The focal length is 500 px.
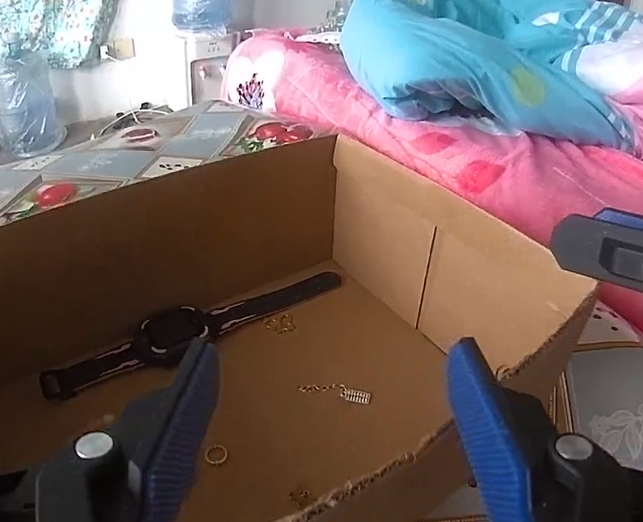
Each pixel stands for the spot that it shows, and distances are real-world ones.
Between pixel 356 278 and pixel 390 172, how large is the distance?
0.344 ft

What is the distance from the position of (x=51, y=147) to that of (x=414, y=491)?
6.440 ft

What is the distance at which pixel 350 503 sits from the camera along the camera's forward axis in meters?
0.141

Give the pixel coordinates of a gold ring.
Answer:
(215, 454)

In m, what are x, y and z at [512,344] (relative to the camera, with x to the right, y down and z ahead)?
(0.107, 0.048, 0.262)

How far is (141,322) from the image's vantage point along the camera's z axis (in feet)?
1.052

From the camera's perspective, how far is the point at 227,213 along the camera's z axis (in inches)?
12.74

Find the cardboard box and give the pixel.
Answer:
(132, 252)

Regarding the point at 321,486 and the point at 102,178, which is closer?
the point at 321,486

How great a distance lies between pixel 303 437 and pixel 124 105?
2021 millimetres

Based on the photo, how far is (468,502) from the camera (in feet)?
0.777

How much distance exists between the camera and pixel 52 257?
0.860ft

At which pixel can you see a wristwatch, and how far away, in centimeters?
(177, 329), 31.3 centimeters

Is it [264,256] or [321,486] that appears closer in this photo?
[321,486]

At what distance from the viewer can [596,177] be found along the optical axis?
486mm

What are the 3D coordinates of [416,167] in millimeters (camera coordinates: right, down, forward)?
(106, -104, 541)

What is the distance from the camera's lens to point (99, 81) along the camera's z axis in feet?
6.004

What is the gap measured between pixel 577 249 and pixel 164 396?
0.128 meters

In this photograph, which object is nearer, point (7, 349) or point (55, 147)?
point (7, 349)

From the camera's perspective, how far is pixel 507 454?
0.076 metres
